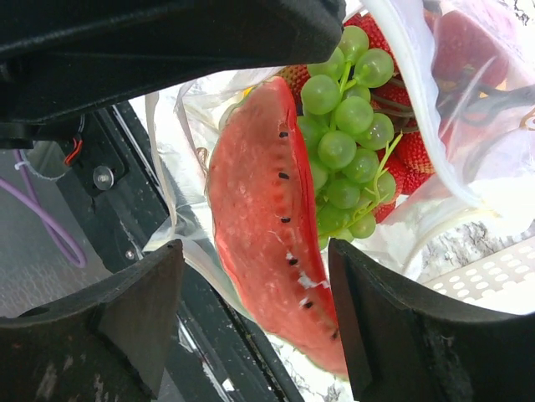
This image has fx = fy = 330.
<question>By how much, and which way, is the watermelon slice @ (259,188) off to the side of the gripper?</question>
<answer>I'd say 1 mm to the right.</answer>
<question>how far ahead of the gripper tips is the watermelon slice @ (259,188) along its axis</question>
<answer>The watermelon slice @ (259,188): 26 mm.</answer>
